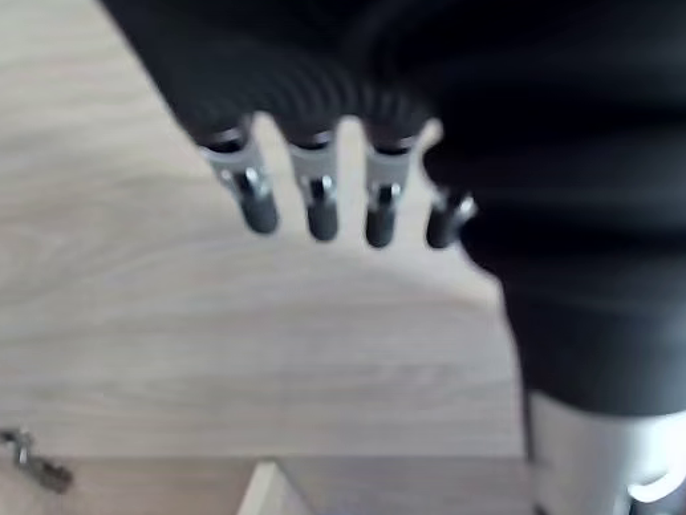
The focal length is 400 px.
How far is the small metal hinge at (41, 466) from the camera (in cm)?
44.8
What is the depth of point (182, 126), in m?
0.088
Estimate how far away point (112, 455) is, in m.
0.383
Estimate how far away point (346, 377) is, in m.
0.265
